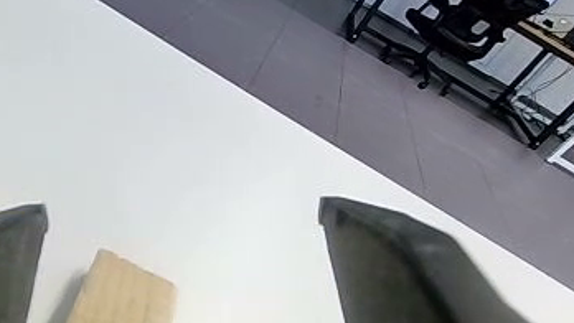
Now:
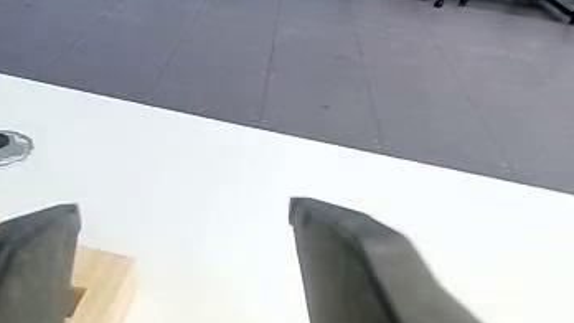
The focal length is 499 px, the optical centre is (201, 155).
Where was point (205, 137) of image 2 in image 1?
[162, 59]
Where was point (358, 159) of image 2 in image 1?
[321, 145]
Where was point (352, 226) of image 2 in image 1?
on the gripper
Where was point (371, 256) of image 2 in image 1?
on the gripper
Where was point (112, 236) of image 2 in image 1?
[4, 106]
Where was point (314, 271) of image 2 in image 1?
on the gripper
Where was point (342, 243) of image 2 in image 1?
on the gripper
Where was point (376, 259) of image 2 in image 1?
on the gripper
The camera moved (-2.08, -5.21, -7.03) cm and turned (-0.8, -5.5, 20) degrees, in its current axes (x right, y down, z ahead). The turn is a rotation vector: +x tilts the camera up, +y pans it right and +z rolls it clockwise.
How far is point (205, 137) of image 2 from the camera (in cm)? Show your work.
Match in image 1: (162, 59)
Lens distortion: small
Without the rotation = (162, 59) rotated by (0.8, 5.5, -20) degrees = (177, 63)
Disparity in y = 63 − 137 = -74 px
Pixels from centre = 63 − 155 = -92 px
Depth = (focal length × move down − pixels from centre × move ahead) ÷ disparity = (499 × (-5.21) − (-92) × (-7.03)) ÷ (-74) = (-2599.79 − 646.76) ÷ (-74) = -3246.55 ÷ (-74) = 43.9 cm
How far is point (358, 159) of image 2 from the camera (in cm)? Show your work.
Match in image 1: (321, 145)
Lens distortion: small
Without the rotation = (321, 145) rotated by (0.8, 5.5, -20) degrees = (360, 88)
Disparity in y = 88 − 159 = -71 px
Pixels from centre = 88 − 155 = -67 px
Depth = (focal length × move down − pixels from centre × move ahead) ÷ disparity = (499 × (-5.21) − (-67) × (-7.03)) ÷ (-71) = (-2599.79 − 471.01) ÷ (-71) = -3070.8 ÷ (-71) = 43.3 cm
